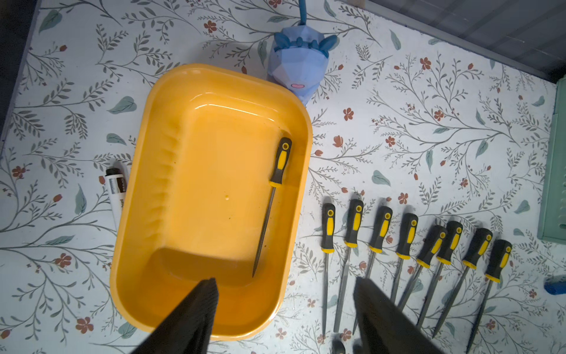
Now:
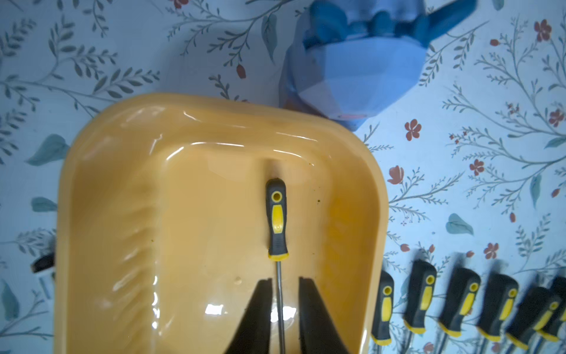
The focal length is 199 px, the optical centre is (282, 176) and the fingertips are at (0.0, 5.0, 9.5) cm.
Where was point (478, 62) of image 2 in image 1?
[387, 78]
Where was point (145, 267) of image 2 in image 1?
[168, 178]
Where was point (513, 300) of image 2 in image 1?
[415, 228]
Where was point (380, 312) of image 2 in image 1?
[326, 229]
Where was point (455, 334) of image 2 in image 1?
[377, 250]
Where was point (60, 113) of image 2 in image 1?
[133, 84]
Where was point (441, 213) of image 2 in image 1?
[368, 169]
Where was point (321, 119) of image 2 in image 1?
[282, 87]
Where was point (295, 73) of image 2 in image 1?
[271, 64]
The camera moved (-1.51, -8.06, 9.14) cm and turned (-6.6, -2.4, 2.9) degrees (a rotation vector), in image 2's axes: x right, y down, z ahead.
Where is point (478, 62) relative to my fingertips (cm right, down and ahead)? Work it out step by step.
Match in image 1: (387, 78)
Lens distortion: small
Without the rotation = (387, 78) rotated by (6.6, 2.4, -2.9) degrees = (400, 39)
Disparity in x = 400 - 478 = -78 px
Pixels from centre = 400 - 282 = 118 px
Depth = (focal length · move right - pixels from centre · move ahead) / disparity = (199 · (-1.51) - 118 · 9.14) / (-78) = (-300.49 - 1078.52) / (-78) = -1379.01 / (-78) = 17.7 cm
Right of the camera ≈ 17.6 cm
Down from the camera ≈ -9.5 cm
Offset = (right, down, depth) - fingertips = (17.6, -9.5, 17.7) - (0.0, 5.0, 9.5) = (17.6, -14.5, 8.2) cm
Between the fingers? no
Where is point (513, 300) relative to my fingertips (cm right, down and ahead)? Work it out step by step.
Match in image 1: (415, 228)
Lens distortion: small
Without the rotation = (415, 228) rotated by (6.6, 2.4, -2.9) degrees = (426, 198)
Disparity in y = 198 - 300 = -102 px
Pixels from centre = 198 - 176 = 22 px
Depth = (focal length · move down - pixels from centre · move ahead) / disparity = (199 · (-8.06) - 22 · 9.14) / (-102) = (-1603.94 - 201.08) / (-102) = -1805.02 / (-102) = 17.7 cm
Right of the camera ≈ 20.7 cm
Down from the camera ≈ 10.4 cm
Offset = (right, down, depth) - fingertips = (20.7, 10.4, 17.7) - (0.0, 5.0, 9.5) = (20.7, 5.4, 8.2) cm
Between the fingers? no
